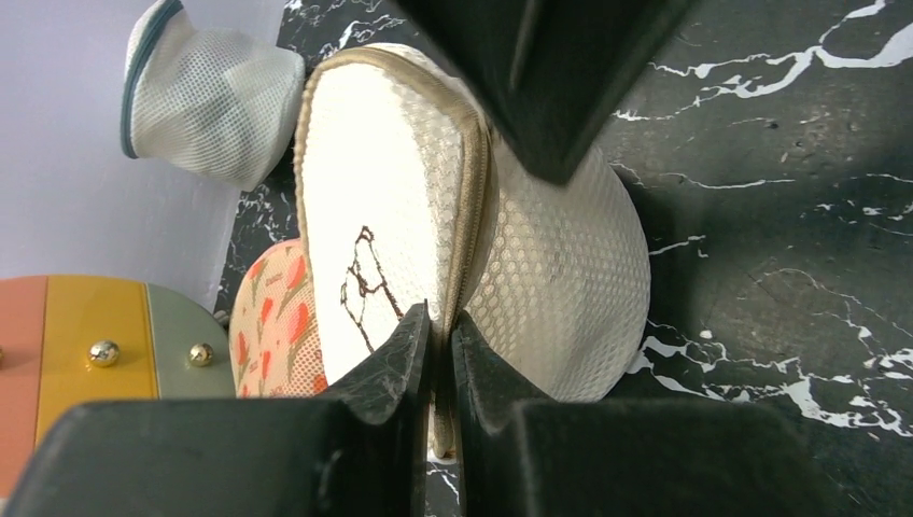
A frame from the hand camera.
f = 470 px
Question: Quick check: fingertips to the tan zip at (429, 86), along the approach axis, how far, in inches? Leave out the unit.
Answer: 2

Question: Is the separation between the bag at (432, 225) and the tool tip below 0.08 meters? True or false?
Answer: true

